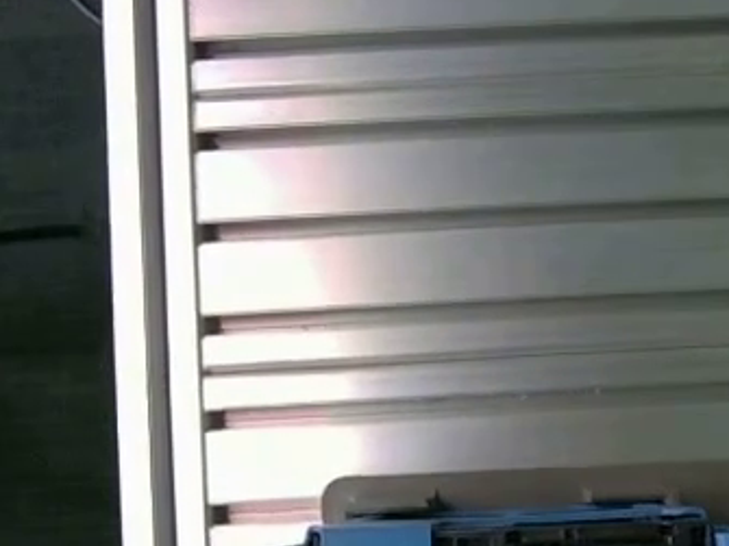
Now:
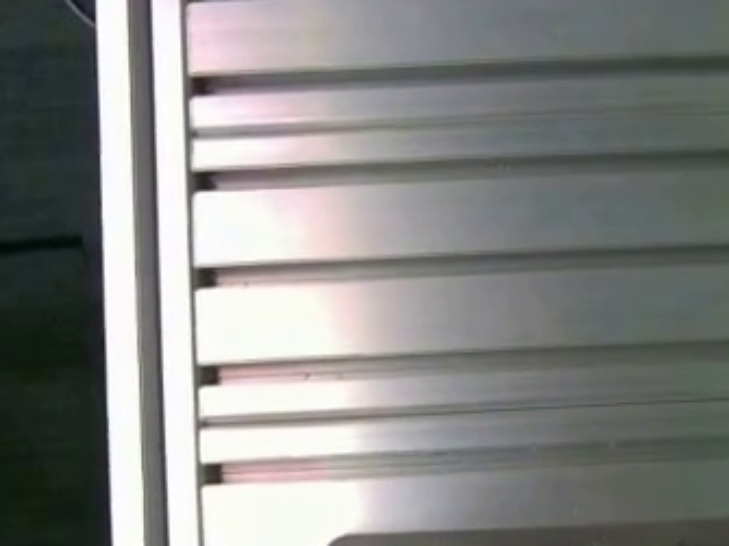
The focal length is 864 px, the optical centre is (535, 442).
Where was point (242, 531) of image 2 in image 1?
[245, 475]
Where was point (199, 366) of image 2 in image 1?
[202, 317]
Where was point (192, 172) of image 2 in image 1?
[195, 133]
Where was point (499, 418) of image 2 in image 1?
[489, 365]
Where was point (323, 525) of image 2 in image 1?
[322, 468]
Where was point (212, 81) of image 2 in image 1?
[213, 46]
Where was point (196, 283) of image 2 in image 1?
[200, 238]
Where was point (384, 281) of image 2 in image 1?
[380, 235]
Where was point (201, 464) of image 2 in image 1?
[205, 410]
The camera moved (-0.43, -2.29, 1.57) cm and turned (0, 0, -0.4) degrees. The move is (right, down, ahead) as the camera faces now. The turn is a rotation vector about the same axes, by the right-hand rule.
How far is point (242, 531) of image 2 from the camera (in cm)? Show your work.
In image 1: (245, 475)
Lens distortion: small
Corrected for the turn = (245, 475) rotated by (0, 0, 0.4) degrees = (245, 473)
Shift in y = 473 - 531 = -58 px
Pixels from centre = 473 - 442 = 31 px
Depth = (focal length · move down - pixels from centre · move ahead) / shift = (864 · (-2.29) - 31 · 1.57) / (-58) = (-1978.56 - 48.67) / (-58) = -2027.23 / (-58) = 35.0 cm
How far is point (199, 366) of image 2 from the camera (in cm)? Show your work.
In image 1: (202, 317)
Lens distortion: small
Corrected for the turn = (202, 317) rotated by (0, 0, 0.4) degrees = (203, 315)
Shift in y = 315 - 366 = -51 px
Pixels from centre = 315 - 442 = -127 px
Depth = (focal length · move down - pixels from centre · move ahead) / shift = (864 · (-2.29) - (-127) · 1.57) / (-51) = (-1978.56 - (-199.39)) / (-51) = -1779.17 / (-51) = 34.9 cm
